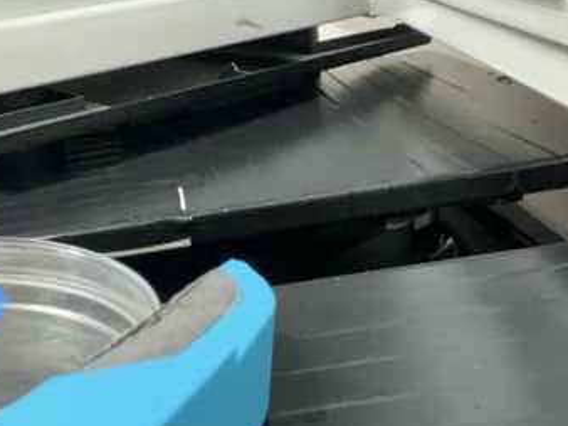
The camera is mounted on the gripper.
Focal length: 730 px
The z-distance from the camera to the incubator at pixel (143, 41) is 16.5 inches.
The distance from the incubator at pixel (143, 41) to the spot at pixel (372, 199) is 7.3 inches.
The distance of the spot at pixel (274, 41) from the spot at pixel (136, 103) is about 6.4 inches.
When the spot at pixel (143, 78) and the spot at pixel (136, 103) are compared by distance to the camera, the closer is the spot at pixel (136, 103).
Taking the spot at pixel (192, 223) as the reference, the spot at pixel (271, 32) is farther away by 7.2 inches.
